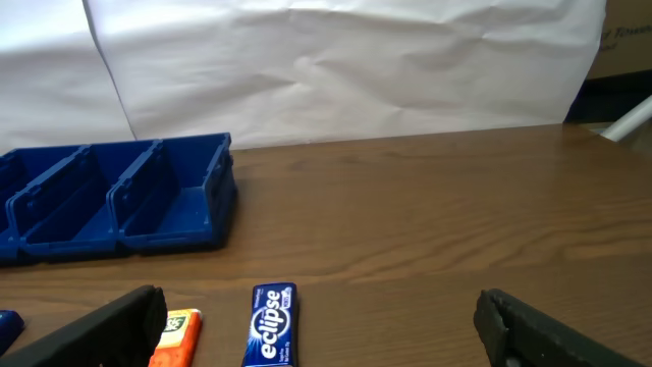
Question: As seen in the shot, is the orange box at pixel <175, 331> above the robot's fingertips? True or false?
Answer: false

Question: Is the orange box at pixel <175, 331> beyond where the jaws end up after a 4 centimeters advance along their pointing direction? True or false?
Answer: true

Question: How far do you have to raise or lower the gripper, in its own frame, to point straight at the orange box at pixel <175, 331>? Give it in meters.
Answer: down: 0.15 meters

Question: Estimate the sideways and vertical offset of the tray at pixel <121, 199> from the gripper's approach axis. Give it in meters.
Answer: left: 0.22 meters / down: 0.10 meters

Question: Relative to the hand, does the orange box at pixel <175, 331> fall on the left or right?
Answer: left

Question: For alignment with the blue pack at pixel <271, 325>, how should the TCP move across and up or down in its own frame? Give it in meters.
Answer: left: 0.04 meters / down: 0.14 meters

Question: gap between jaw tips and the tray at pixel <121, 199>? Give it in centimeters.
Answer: roughly 33 centimeters

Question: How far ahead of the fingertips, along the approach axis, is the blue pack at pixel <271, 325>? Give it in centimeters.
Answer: roughly 10 centimeters

